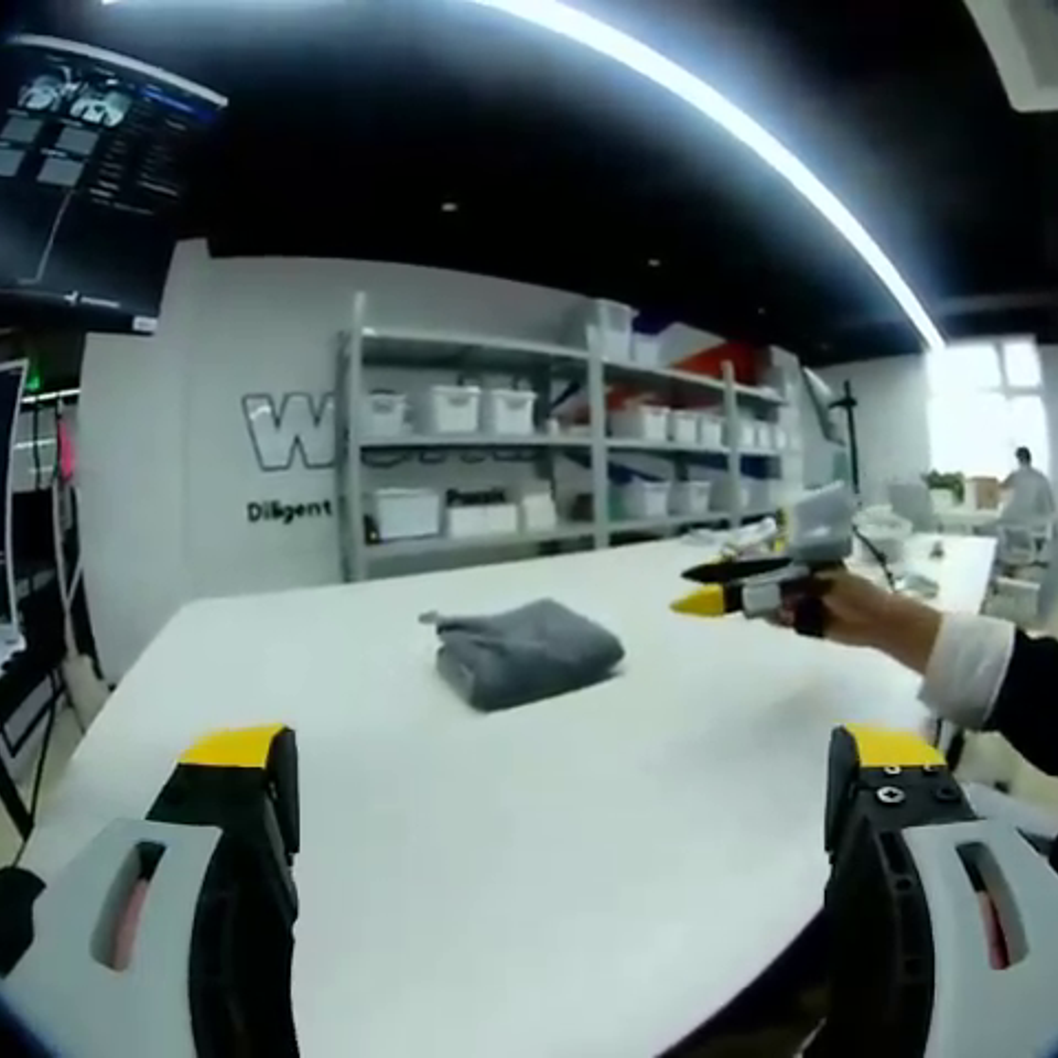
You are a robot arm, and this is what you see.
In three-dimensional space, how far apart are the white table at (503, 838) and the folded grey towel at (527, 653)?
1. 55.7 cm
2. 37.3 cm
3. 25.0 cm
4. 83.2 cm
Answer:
3
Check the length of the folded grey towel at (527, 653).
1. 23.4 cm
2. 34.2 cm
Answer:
1
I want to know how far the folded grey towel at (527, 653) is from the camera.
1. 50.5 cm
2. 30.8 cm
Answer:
1
